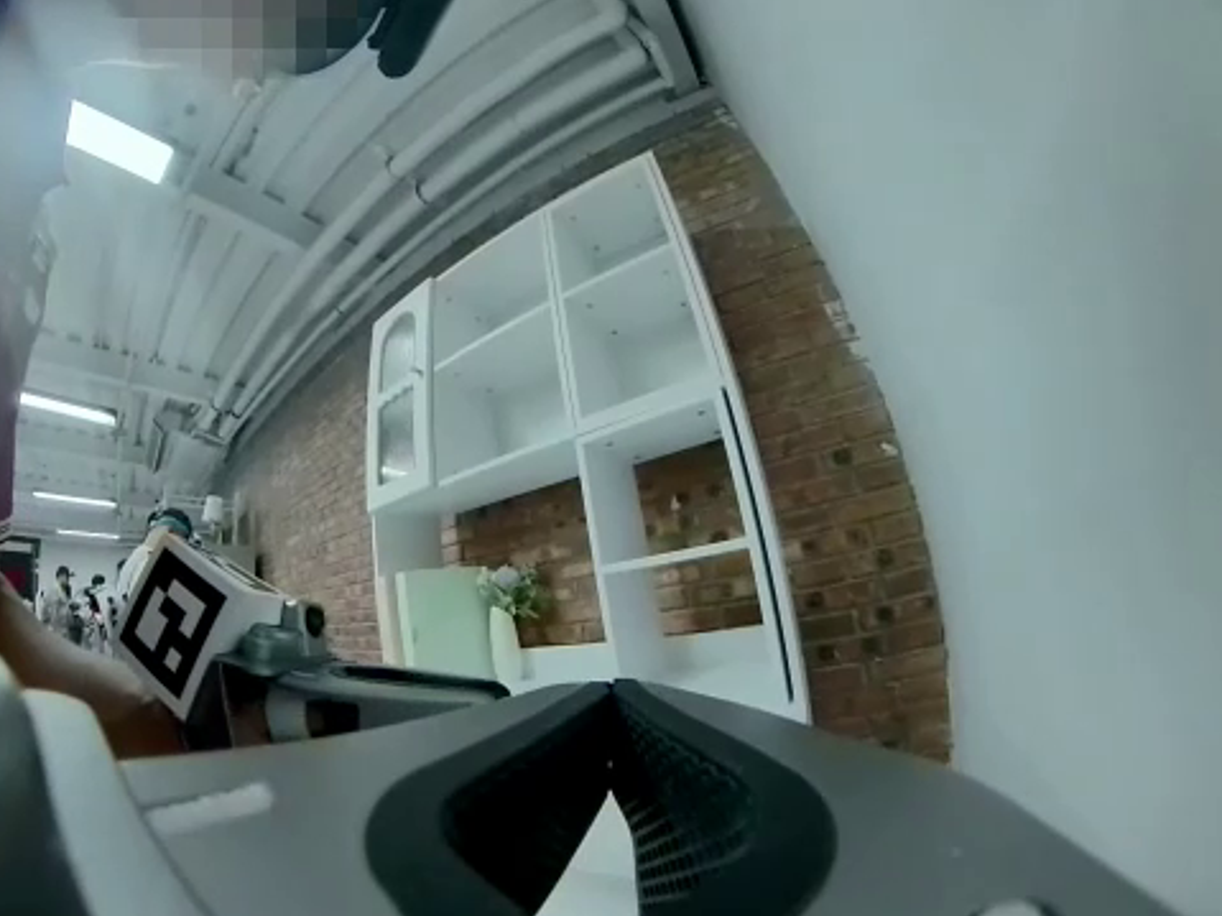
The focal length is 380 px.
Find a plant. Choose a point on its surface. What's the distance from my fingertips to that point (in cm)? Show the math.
Where the fingertips would meet: at (594, 683), depth: about 10.7 cm
Plant: at (511, 590), depth: about 97.2 cm
Ahead = object depth - fingertip depth = 97.2 - 10.7 = 86.5 cm
Right of the fingertips: about -27.2 cm
Down from the fingertips: about 18.0 cm
Total distance = sqrt(ahead^2 + right^2 + down^2) = sqrt(86.5^2 + (-27.2)^2 + 18.0^2) = 92.4 cm
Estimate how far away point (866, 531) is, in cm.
74.7
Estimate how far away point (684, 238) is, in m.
0.67
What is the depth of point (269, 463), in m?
2.23
